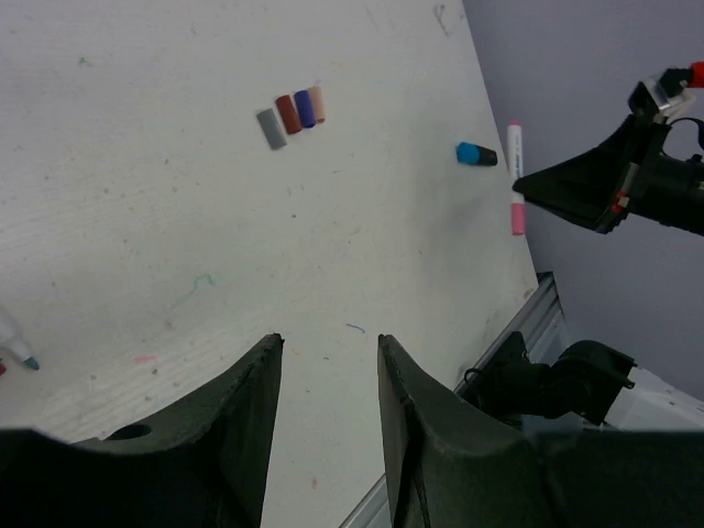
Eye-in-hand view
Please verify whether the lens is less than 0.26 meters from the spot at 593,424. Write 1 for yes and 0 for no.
0
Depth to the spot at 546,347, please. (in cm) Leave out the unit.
70
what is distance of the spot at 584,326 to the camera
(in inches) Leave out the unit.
30
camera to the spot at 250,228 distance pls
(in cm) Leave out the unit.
32
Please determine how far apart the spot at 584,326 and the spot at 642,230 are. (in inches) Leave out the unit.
8
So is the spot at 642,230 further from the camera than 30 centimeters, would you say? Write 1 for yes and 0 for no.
1
